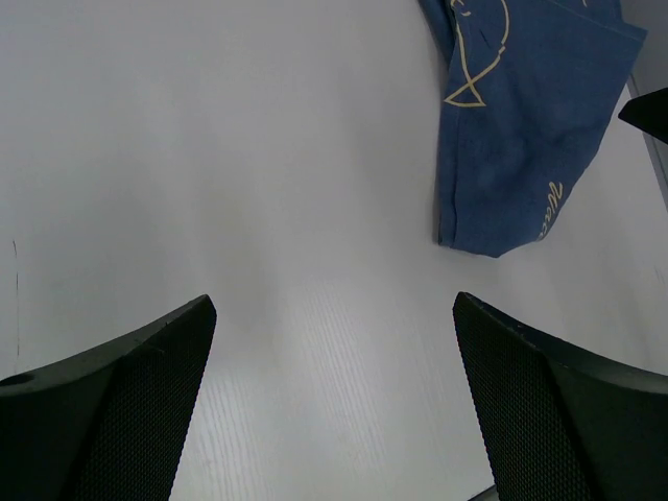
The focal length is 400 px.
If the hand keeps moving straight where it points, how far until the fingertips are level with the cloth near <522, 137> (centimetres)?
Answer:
32.7
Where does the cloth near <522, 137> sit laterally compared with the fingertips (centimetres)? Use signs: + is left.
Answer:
-22.9
